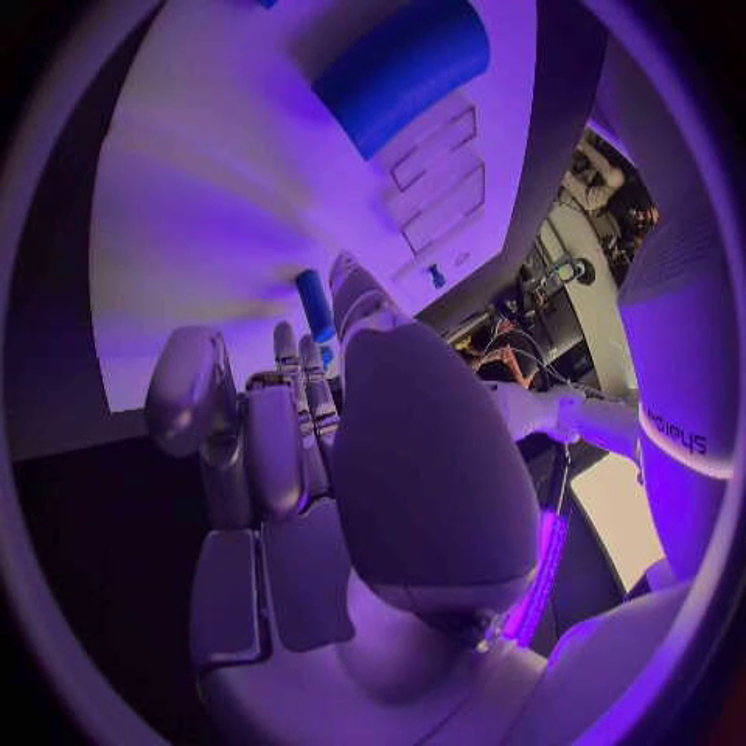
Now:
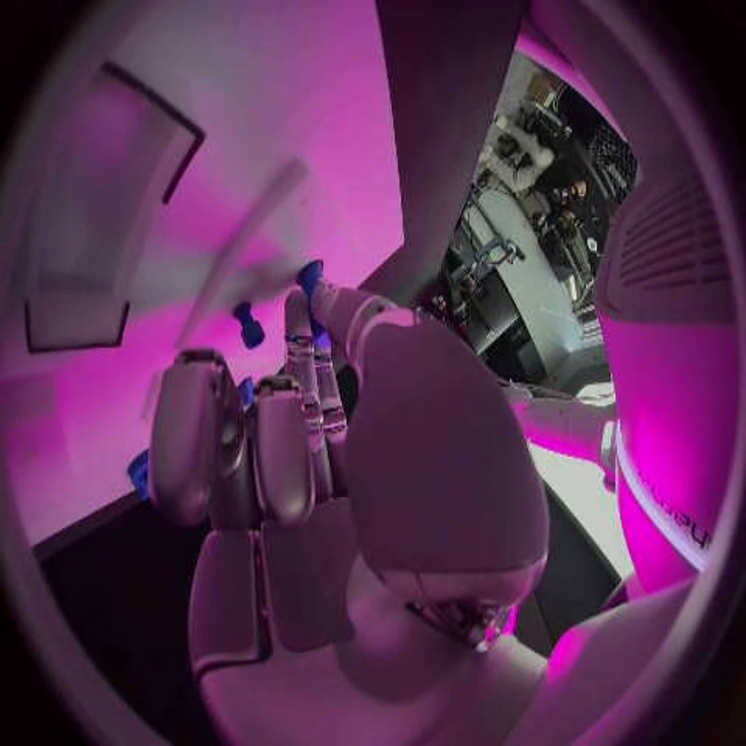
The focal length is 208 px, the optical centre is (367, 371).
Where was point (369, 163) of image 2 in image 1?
[500, 210]
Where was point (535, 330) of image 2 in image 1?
[597, 356]
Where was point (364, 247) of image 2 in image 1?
[482, 251]
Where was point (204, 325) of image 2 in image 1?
[414, 268]
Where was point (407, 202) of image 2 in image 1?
[509, 228]
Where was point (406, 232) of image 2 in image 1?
[503, 245]
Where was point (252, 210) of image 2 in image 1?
[459, 222]
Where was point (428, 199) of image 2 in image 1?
[519, 226]
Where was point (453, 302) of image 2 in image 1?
[524, 308]
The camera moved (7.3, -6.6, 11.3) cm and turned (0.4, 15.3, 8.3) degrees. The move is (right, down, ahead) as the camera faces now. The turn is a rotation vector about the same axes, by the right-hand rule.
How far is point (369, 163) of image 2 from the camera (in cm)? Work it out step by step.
In image 1: (500, 210)
Lens distortion: too large to triangulate
Depth by eye ≈ 9.5 cm
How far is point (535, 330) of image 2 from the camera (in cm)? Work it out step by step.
In image 1: (597, 356)
Lens distortion: too large to triangulate
Depth by eye ≈ 212.2 cm
